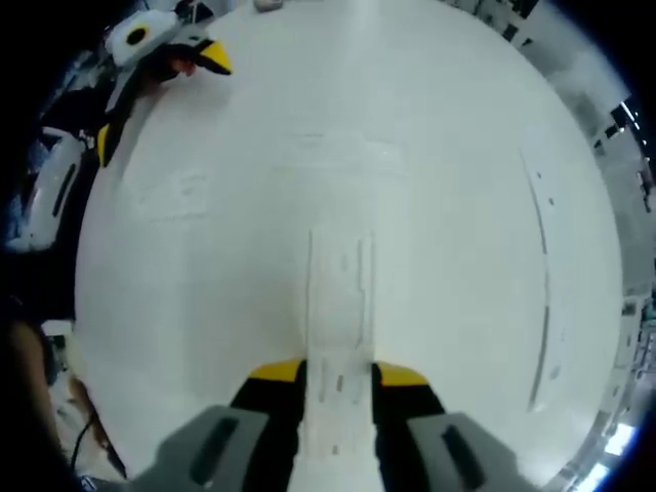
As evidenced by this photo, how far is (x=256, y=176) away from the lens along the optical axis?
137 millimetres

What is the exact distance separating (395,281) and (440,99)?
20.0cm

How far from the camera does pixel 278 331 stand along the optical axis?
0.406 ft

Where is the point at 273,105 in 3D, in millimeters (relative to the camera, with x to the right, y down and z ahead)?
(-55, -137, 147)

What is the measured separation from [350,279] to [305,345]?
0.161ft

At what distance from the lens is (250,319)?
12.3 cm

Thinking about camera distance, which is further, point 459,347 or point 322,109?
point 322,109

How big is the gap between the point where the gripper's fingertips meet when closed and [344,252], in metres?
0.06

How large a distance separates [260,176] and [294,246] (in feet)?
0.19

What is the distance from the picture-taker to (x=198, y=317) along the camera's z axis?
0.397ft

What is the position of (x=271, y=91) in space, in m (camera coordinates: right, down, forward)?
(-0.061, -0.159, 0.150)

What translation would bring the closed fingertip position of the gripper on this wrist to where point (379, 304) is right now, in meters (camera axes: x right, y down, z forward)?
(0.016, -0.028, 0.001)

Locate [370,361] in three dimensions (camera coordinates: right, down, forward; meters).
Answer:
(0.022, 0.063, 0.123)

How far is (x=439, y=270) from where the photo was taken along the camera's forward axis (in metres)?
0.13

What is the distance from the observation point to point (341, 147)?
14.3 centimetres

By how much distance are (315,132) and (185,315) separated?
0.540ft

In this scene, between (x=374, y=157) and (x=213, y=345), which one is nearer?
(x=213, y=345)

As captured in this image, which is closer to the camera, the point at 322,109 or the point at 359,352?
the point at 359,352

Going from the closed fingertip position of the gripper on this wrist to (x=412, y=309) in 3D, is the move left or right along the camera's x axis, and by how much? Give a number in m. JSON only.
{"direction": "right", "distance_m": 0.038}

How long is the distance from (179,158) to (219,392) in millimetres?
191

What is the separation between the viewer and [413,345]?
12.6 centimetres

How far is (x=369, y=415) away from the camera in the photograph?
114mm

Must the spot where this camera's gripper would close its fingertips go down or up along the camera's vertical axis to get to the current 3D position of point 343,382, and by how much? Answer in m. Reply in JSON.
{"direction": "down", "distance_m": 0.020}

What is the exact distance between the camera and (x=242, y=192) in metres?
0.14

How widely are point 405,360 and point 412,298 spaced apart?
0.04 m
